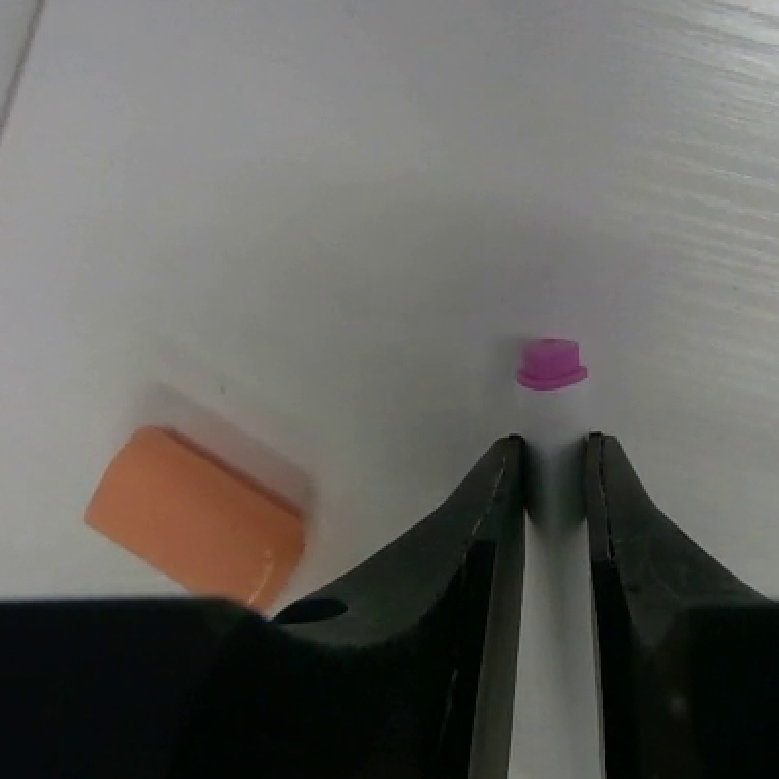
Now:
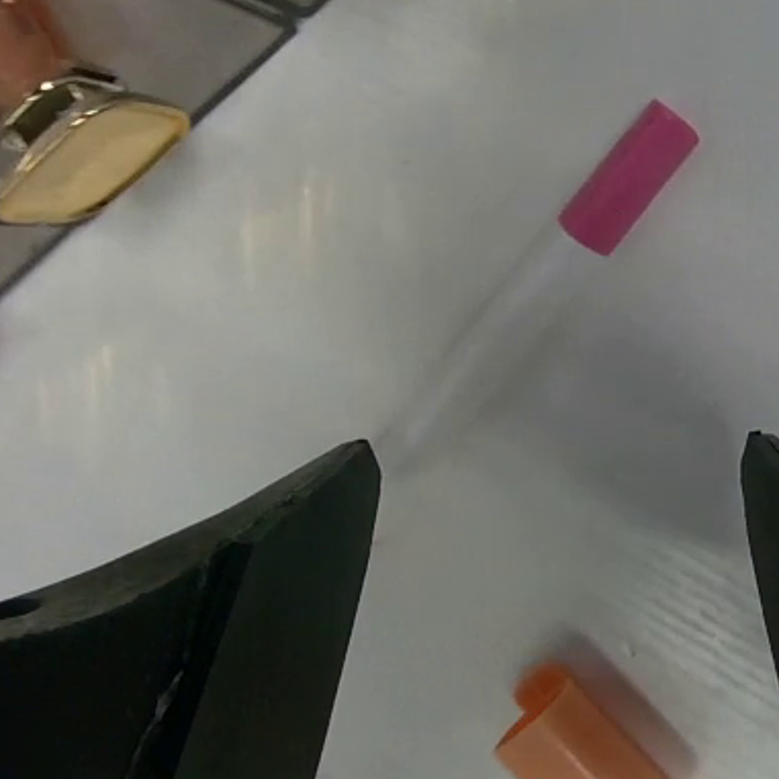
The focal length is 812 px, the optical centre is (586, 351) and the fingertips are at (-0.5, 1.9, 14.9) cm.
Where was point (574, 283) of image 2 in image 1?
out of view
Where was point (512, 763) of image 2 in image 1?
[99, 522]
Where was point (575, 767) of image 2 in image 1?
[158, 499]
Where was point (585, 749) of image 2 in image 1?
[171, 481]
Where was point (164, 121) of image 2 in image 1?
out of view
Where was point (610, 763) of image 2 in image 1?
[205, 494]
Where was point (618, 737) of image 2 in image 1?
[216, 471]
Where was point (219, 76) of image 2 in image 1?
out of view
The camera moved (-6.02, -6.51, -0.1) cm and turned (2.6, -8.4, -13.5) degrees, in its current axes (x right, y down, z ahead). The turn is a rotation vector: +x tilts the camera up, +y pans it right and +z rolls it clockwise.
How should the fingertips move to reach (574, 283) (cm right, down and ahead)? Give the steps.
Match in image 1: out of view, so can't triangulate
Depth ≈ 17.1 cm
Right of the camera = (x - centre x) · depth / focal length = (574 - 586) · 17.1 / 812 = -0.3 cm
Down from the camera = (y - centre y) · depth / focal length = (283 - 351) · 17.1 / 812 = -1.4 cm
Offset = (right, down, depth) - fingertips = (-0.3, -1.4, 17.1) - (-0.5, 1.9, 14.9) = (0.2, -3.3, 2.2) cm
Is that point where the fingertips would close? no
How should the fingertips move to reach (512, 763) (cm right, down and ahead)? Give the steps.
Match in image 1: (99, 522)
Lens distortion: small
Without the rotation = (99, 522) rotated by (-2.6, 8.4, 13.5) degrees = (217, 449)
Shift in y = 449 - 763 = -314 px
Pixels from centre = 449 - 351 = 98 px
Depth = (focal length · move down - pixels from centre · move ahead) / shift = (812 · (-6.51) - 98 · (-0.1)) / (-314) = (-5286.12 - (-9.8)) / (-314) = -5276.32 / (-314) = 16.8 cm
Right of the camera = (x - centre x) · depth / focal length = (512 - 586) · 16.8 / 812 = -1.5 cm
Down from the camera = (y - centre y) · depth / focal length = (763 - 351) · 16.8 / 812 = 8.5 cm
Offset = (right, down, depth) - fingertips = (-1.5, 8.5, 16.8) - (-0.5, 1.9, 14.9) = (-1.0, 6.6, 1.9) cm
Is that point where the fingertips would close? no
